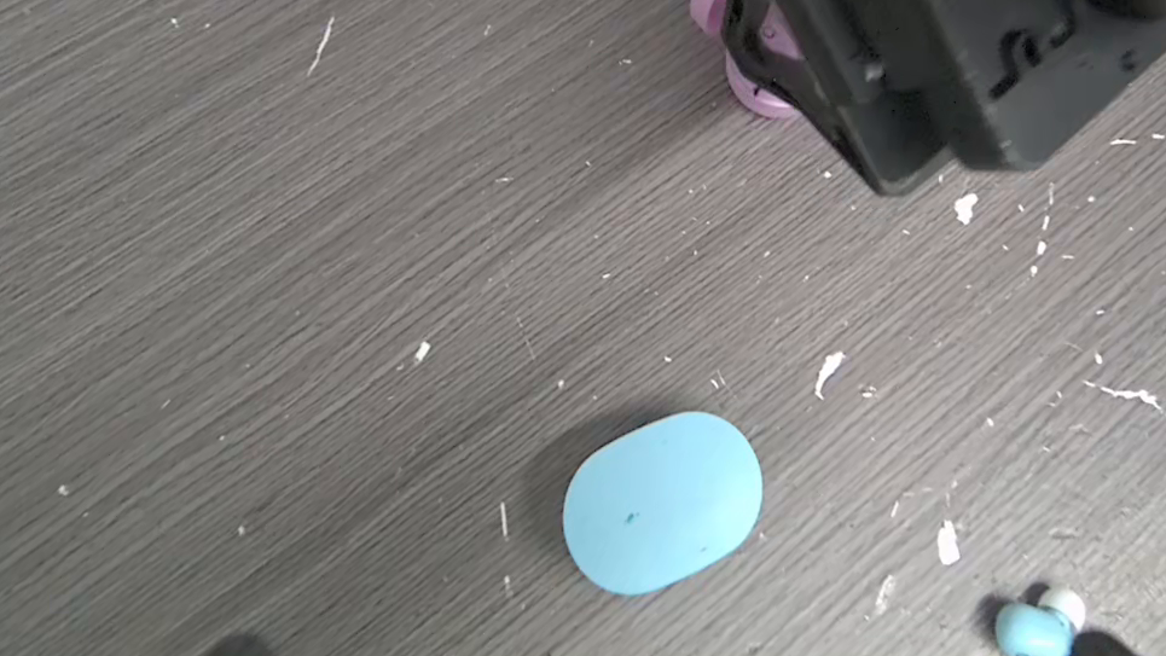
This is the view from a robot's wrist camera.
How far does the camera sit from the shut blue case in cm? Roughly is fine. Answer: 23 cm
Report the longest visible dimension of the shut blue case. Report lengths in cm. Roughly is fine. Answer: 6 cm
